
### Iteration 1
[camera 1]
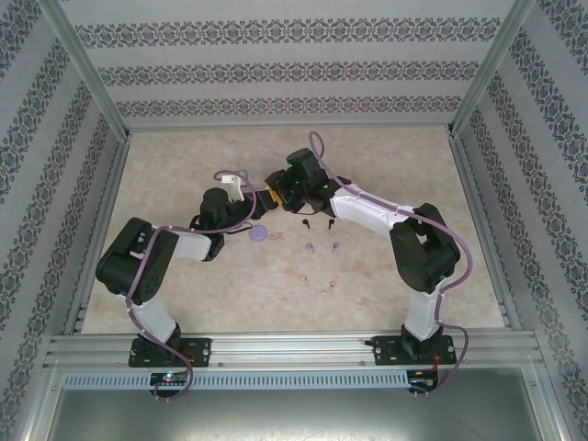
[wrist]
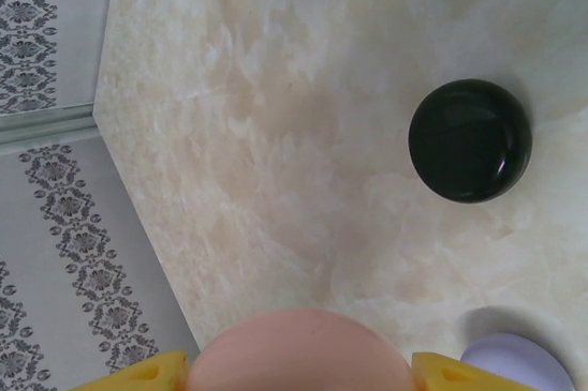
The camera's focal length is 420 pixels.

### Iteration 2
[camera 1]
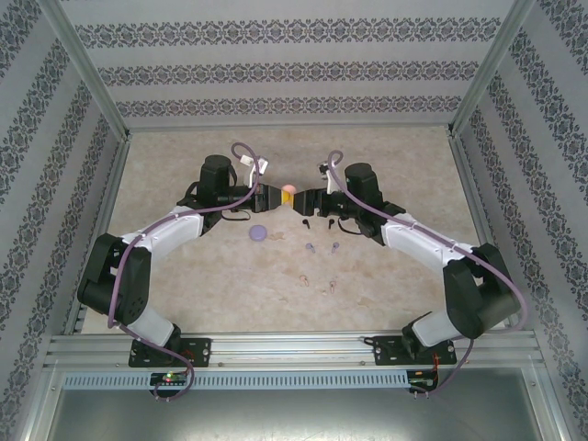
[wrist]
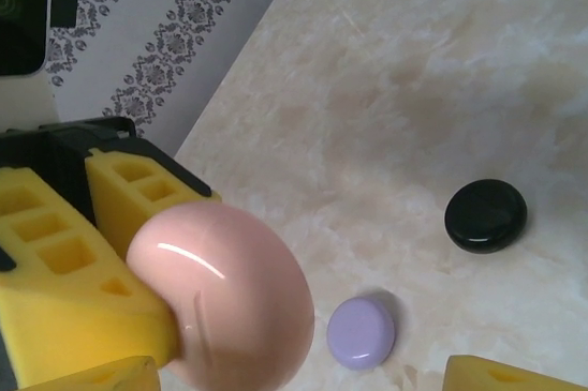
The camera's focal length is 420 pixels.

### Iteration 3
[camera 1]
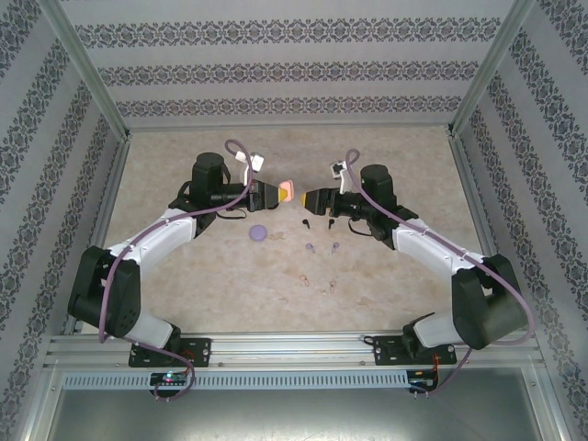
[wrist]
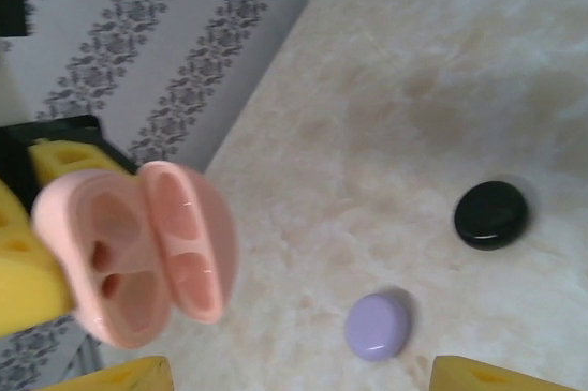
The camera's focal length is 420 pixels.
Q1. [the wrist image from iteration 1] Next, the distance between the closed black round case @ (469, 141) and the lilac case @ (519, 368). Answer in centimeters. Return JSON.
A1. {"result_cm": 9.7}

